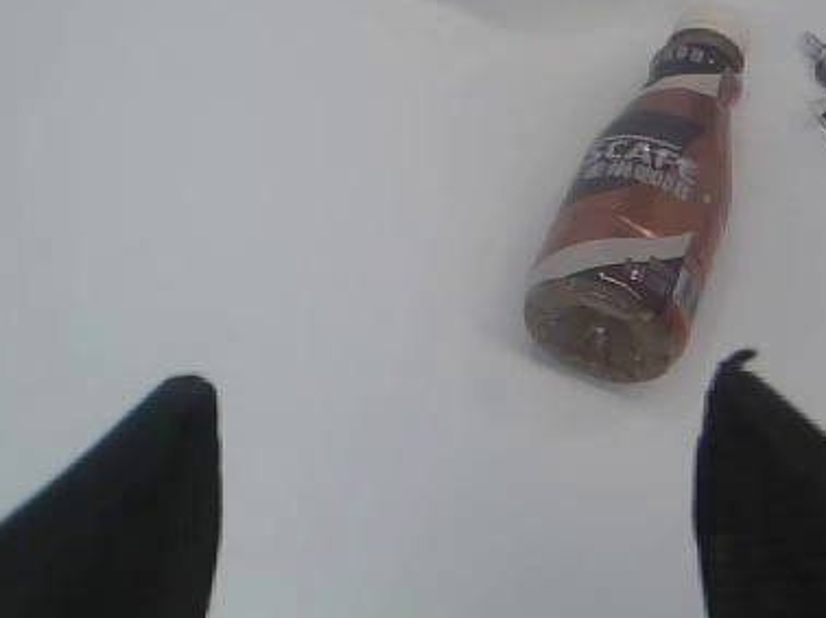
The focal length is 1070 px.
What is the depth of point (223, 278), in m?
0.415
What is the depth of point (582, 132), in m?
0.462
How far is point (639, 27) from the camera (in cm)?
50.1
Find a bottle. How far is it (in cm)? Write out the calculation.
Pixel: (619, 274)
Endpoints: (579, 166), (726, 214)
Size in the image = √((726 − 579)² + (214 − 166)²) = 155 px
Physical size ≈ 5.5 cm
Distance = focal length × physical size ÷ size in the image = 1070 × 5.5 ÷ 155 = 38.0 cm
